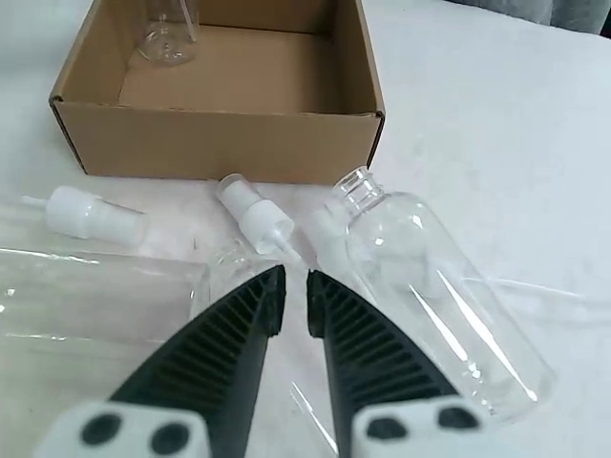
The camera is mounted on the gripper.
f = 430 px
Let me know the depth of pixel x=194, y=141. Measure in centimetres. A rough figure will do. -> 22
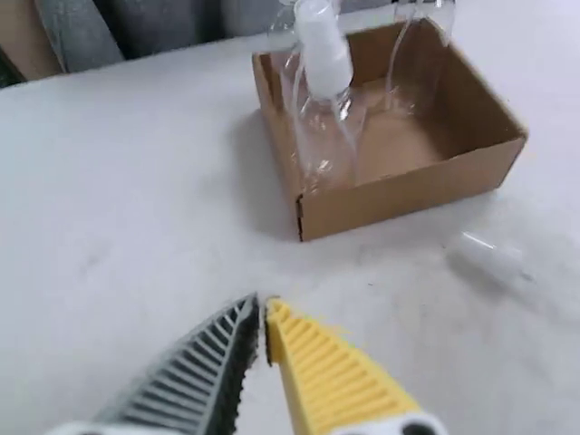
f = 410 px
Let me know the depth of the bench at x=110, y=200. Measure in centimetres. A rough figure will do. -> 37
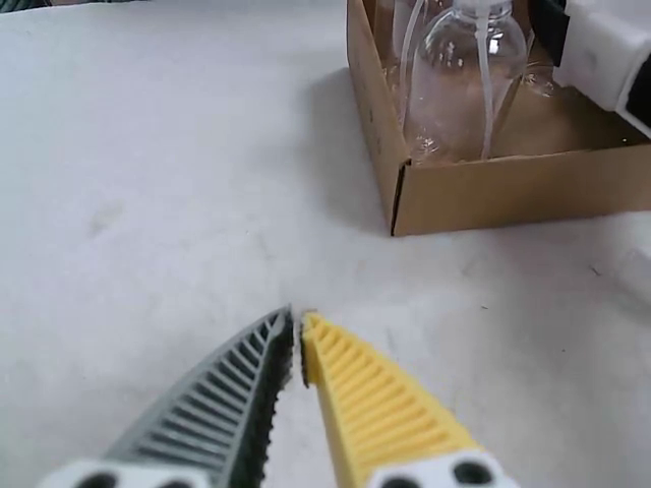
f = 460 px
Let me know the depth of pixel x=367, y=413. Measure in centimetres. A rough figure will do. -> 10
